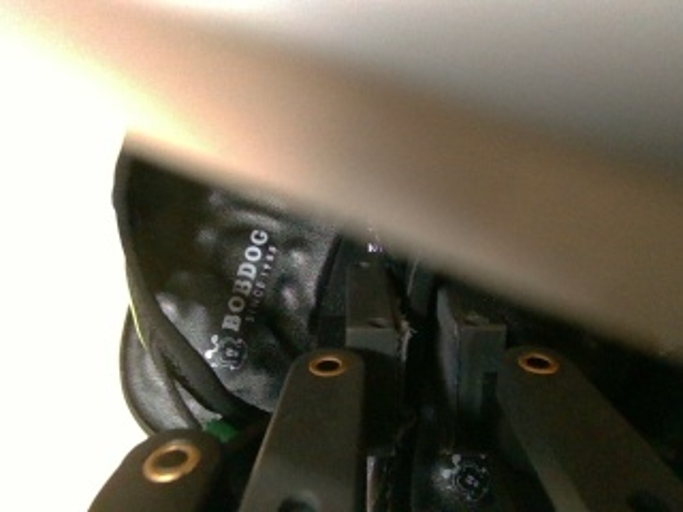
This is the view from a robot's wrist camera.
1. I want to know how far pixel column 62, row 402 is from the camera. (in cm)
18
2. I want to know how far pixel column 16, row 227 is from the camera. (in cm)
20
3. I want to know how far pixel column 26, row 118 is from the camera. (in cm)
21
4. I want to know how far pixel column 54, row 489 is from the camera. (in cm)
17
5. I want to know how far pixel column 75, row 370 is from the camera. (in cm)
18
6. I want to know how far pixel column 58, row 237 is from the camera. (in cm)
20
